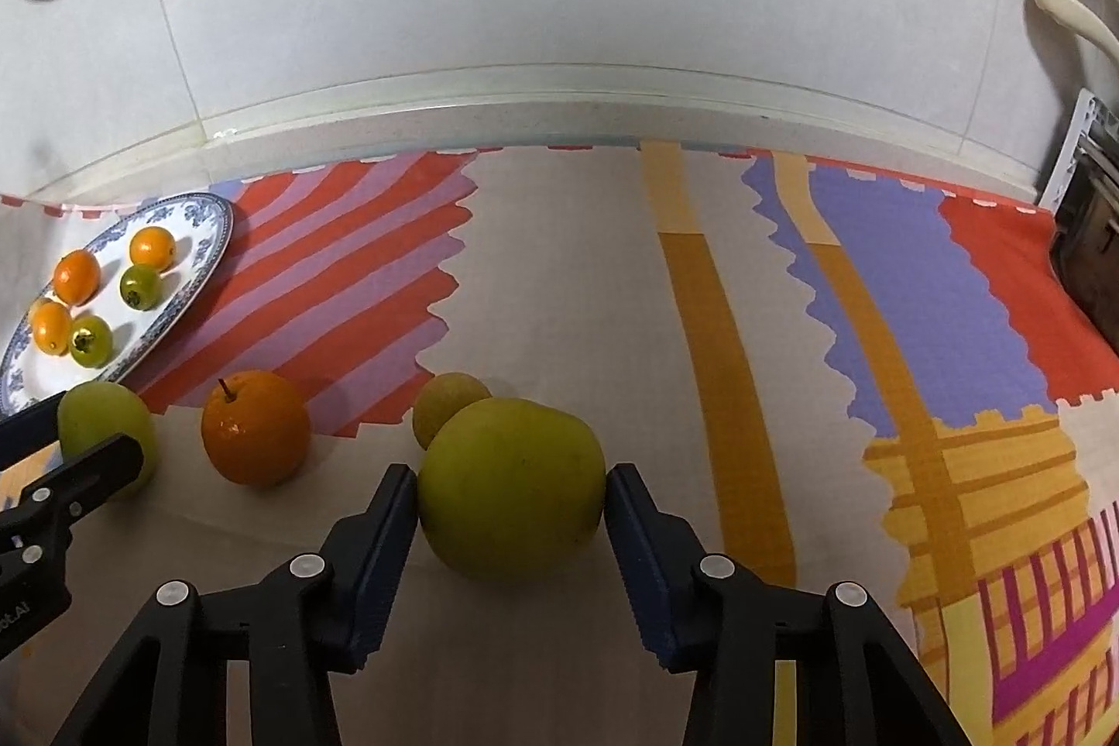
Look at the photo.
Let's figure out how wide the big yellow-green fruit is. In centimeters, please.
4.5 centimeters
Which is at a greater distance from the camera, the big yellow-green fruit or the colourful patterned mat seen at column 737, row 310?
The colourful patterned mat
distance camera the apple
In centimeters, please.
13.2 centimeters
